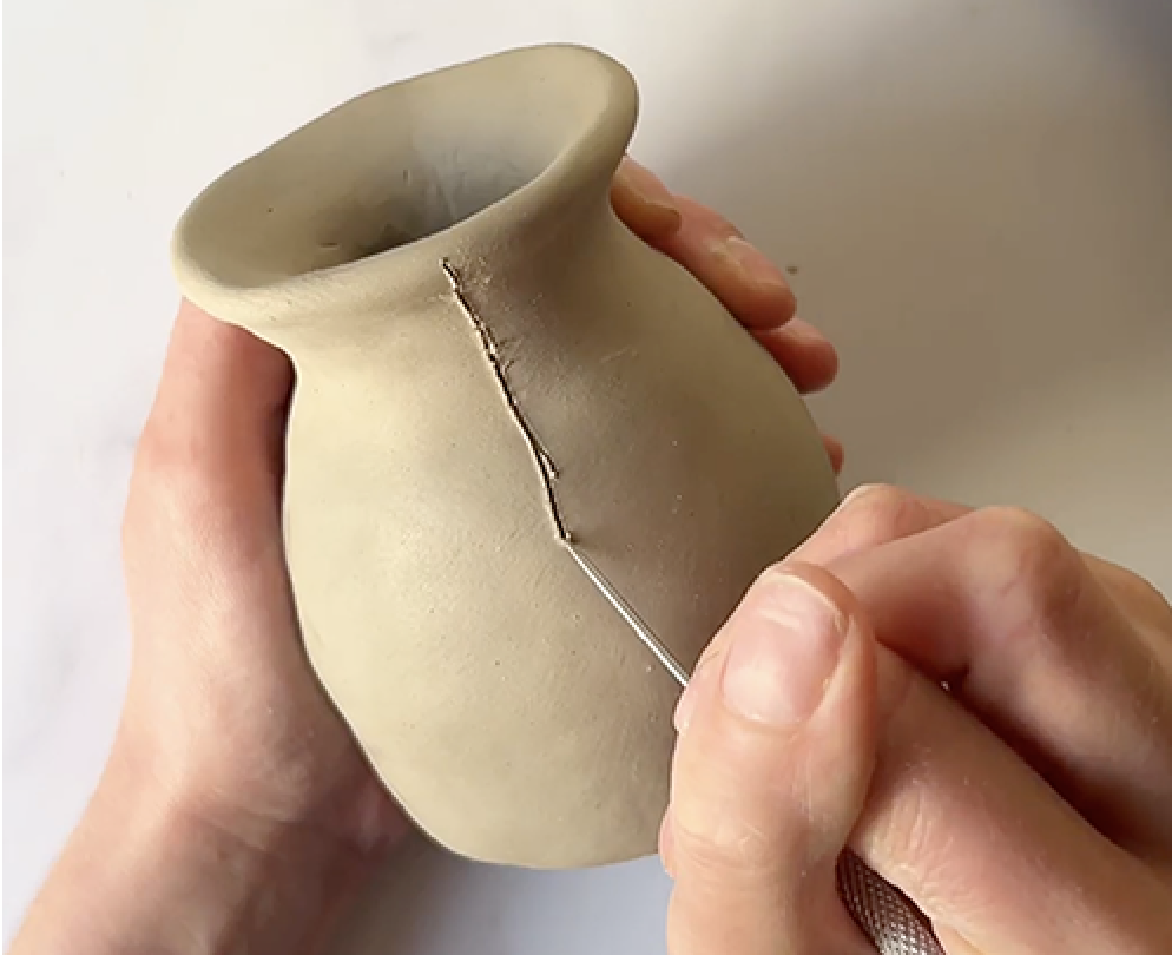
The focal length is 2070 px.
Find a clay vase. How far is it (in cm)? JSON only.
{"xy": [501, 444], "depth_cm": 30.1}
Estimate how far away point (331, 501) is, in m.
0.316
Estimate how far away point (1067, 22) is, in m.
0.437
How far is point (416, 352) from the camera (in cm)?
29.4
